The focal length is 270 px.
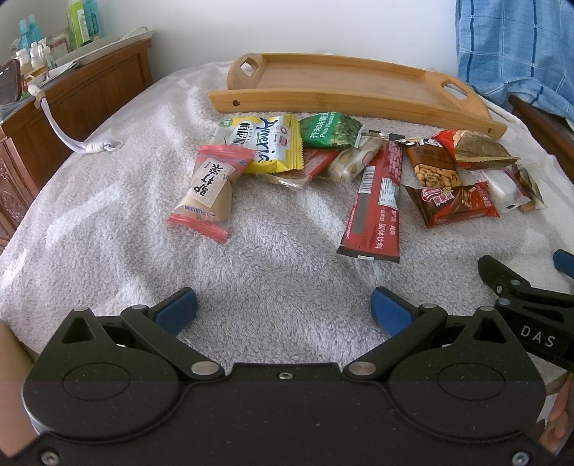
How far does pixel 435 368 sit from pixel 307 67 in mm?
459

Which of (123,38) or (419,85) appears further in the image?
(123,38)

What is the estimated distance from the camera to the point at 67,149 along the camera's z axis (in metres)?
0.31

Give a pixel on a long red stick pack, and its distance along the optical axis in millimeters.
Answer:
(376,201), 172 millimeters

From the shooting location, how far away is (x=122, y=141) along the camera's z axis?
27.2cm

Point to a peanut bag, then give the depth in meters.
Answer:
(434, 166), 0.198 meters

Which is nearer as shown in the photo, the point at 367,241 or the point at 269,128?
the point at 367,241

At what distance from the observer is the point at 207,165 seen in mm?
176

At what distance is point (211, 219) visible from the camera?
17.1cm

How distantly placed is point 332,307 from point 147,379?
0.359ft

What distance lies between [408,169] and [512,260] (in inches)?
4.67

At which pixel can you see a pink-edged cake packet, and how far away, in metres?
(210, 190), 0.169 metres

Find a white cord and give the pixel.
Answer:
[61, 137]

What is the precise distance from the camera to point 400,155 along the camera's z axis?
0.21m

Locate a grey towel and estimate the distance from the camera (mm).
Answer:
(280, 265), 159 mm

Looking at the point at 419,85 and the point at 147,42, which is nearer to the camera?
the point at 419,85

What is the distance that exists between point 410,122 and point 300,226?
0.20 metres

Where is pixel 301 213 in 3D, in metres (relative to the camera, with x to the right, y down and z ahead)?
(0.011, -0.009, 0.184)

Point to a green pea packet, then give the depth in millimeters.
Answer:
(330, 130), 210 millimeters

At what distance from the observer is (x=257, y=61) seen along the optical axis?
1.244 ft

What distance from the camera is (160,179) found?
20.9 centimetres

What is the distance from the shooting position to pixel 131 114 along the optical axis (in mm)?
339

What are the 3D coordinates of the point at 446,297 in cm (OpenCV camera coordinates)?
(10.0, 4.4, 14.2)
